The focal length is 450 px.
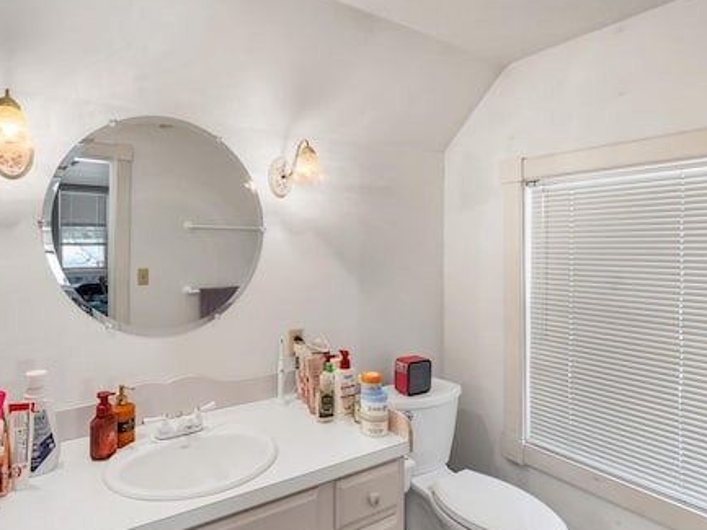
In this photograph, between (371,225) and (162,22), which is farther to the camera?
(371,225)

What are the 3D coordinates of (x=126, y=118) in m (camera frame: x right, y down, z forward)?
(-0.77, -0.49, 1.41)

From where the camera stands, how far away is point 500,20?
5.70ft

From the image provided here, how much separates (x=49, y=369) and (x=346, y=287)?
1200mm

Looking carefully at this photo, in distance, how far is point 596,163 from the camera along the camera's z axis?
189 centimetres

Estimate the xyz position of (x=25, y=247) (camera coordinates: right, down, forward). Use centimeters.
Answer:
(-99, -5, 123)

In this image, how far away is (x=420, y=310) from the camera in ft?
7.72

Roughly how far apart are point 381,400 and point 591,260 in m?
1.08

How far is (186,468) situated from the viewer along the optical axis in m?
1.36

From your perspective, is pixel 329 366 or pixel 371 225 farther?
pixel 371 225

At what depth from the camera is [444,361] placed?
2481mm

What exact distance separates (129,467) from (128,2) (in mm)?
1332

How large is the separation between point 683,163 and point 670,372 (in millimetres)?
735

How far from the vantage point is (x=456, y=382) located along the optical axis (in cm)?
244

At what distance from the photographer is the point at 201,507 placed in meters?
1.05

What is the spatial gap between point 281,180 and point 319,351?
699 millimetres

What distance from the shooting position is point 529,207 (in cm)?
214

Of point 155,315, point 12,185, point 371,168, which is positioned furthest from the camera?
point 371,168

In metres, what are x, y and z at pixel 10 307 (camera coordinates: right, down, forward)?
(-1.02, 0.13, 1.21)

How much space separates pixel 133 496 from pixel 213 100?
1270 millimetres

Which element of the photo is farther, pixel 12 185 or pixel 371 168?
pixel 371 168

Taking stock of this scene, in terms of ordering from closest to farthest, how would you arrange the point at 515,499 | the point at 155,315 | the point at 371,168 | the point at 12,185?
the point at 12,185 < the point at 155,315 < the point at 515,499 < the point at 371,168

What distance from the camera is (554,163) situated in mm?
2010
